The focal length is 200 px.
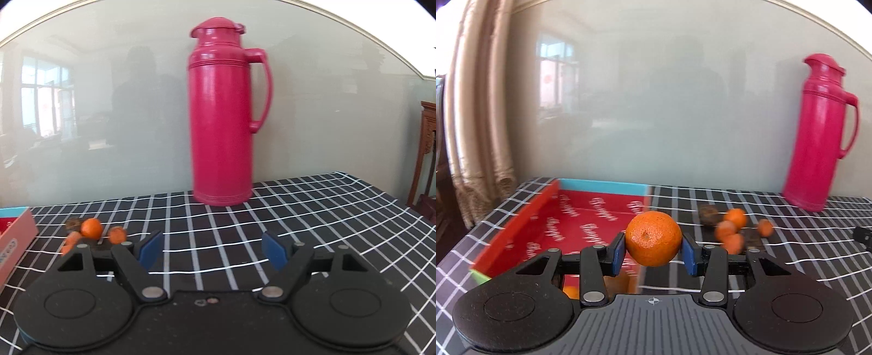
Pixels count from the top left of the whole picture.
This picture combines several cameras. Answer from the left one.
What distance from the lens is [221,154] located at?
0.379 metres

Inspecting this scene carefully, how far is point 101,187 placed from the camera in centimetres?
46.2

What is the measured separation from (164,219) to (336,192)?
408mm

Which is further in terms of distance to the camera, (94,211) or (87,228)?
(94,211)

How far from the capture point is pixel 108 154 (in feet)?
1.448

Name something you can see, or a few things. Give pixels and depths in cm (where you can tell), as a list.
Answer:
- wooden stand (418, 156)
- tall pink thermos (223, 123): 35.9 cm

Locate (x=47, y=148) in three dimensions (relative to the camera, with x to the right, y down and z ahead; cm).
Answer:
(-44.0, -10.0, 39.5)

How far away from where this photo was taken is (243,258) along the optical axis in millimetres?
260

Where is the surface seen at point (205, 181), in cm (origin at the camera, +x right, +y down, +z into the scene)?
(-1.7, -0.9, 40.3)

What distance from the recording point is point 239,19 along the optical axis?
38.2 centimetres

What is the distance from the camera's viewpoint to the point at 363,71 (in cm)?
48.8

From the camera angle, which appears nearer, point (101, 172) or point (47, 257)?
point (47, 257)

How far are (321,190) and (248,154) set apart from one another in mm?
221

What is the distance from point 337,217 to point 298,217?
0.084 m

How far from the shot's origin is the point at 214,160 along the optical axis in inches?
15.14

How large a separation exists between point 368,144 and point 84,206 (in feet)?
3.055

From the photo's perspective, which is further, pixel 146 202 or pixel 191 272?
pixel 146 202

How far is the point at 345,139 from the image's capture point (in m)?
0.558
